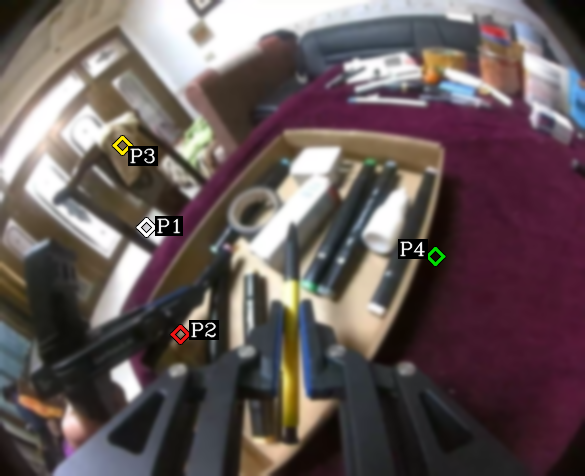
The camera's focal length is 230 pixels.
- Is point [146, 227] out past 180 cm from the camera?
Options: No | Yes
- Yes
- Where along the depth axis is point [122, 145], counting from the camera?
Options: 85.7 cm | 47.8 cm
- 47.8 cm
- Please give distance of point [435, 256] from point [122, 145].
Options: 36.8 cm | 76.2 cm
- 76.2 cm
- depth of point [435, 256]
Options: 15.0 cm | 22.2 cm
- 15.0 cm
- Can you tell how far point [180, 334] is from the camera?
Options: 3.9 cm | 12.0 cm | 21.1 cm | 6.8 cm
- 21.1 cm
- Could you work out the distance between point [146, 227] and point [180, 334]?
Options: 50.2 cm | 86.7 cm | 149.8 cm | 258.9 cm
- 258.9 cm
